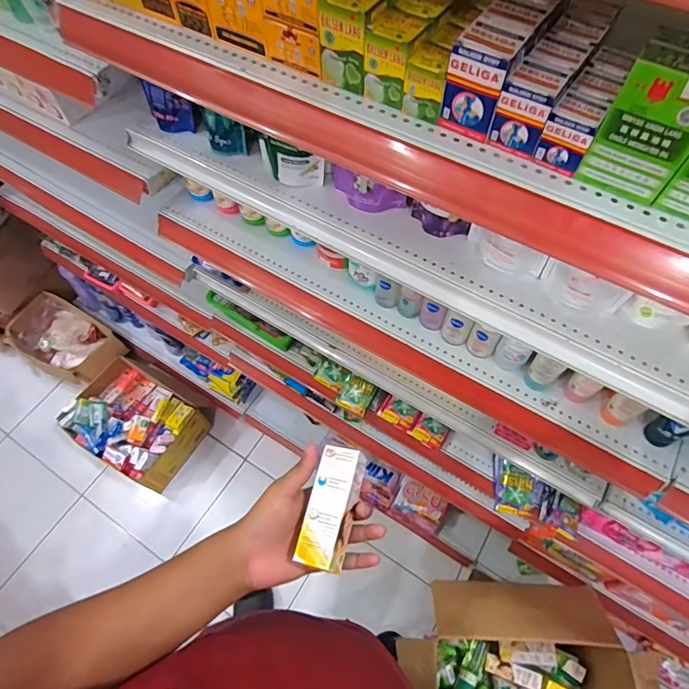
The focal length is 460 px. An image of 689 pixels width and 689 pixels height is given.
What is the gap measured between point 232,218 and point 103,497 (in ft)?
4.108

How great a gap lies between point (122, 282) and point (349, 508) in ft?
3.925

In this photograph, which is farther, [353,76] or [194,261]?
[194,261]

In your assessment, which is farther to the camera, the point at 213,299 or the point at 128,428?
the point at 128,428

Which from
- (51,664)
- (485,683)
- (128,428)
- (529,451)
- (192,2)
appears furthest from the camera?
(128,428)

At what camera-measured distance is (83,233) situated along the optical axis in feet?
4.413

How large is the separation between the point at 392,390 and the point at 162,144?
580 millimetres

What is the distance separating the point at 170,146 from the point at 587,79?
57.1 centimetres

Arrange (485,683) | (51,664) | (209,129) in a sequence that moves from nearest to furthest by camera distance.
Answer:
(51,664), (209,129), (485,683)

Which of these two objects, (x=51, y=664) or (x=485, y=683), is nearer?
(x=51, y=664)

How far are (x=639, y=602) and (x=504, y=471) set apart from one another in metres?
0.471

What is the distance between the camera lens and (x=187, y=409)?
1.497m

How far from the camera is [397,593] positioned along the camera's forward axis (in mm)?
1423

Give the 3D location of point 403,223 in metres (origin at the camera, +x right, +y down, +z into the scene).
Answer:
(0.075, -0.154, 0.581)

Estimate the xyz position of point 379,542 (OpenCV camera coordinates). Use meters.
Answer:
(0.111, 0.629, 1.446)

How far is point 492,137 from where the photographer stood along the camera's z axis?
0.388 metres

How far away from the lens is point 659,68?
29.0 cm

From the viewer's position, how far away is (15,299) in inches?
67.95

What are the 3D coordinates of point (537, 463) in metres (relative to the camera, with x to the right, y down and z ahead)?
(0.331, 0.205, 0.783)

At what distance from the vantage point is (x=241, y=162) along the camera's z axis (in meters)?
0.649

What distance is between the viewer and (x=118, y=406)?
61.43 inches

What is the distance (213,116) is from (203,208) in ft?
0.736

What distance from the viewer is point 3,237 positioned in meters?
1.521
